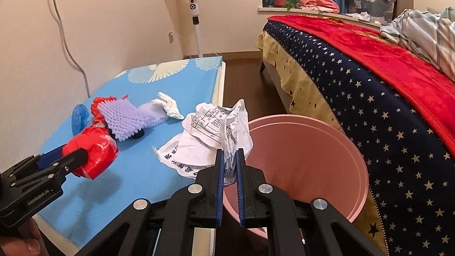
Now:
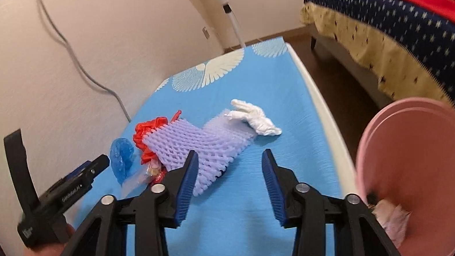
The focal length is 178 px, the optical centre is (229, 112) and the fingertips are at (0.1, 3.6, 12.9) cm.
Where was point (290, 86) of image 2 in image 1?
[203, 92]
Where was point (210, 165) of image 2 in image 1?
[133, 125]
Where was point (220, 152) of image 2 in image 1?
[141, 119]
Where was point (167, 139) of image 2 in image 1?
[113, 109]
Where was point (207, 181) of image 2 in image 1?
[128, 133]
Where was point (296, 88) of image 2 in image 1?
[206, 93]
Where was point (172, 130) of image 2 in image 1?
[117, 104]
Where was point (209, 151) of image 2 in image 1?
[135, 118]
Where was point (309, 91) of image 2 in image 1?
[213, 97]
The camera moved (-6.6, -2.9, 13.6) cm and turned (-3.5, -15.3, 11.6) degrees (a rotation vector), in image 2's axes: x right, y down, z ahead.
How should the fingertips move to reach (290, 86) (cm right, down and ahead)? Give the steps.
In image 1: (203, 92)
Lens distortion: too large to triangulate
Depth by eye ≈ 29.4 cm
Right of the camera ≈ 10.6 cm
Down from the camera ≈ -4.5 cm
From the fingertips = (right, down, depth) - fingertips = (10.6, -4.5, 29.4) - (0.1, 3.6, 12.9) = (10.5, -8.1, 16.5) cm
Would closing now pinch that exact spot? no
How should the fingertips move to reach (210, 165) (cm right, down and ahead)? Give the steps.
In image 1: (133, 125)
Lens distortion: too large to triangulate
Depth by eye ≈ 20.6 cm
Right of the camera ≈ -2.2 cm
Down from the camera ≈ 6.3 cm
From the fingertips = (right, down, depth) - fingertips = (-2.2, 6.3, 20.6) - (0.1, 3.6, 12.9) = (-2.3, 2.7, 7.7) cm
Would closing now pinch that exact spot? no
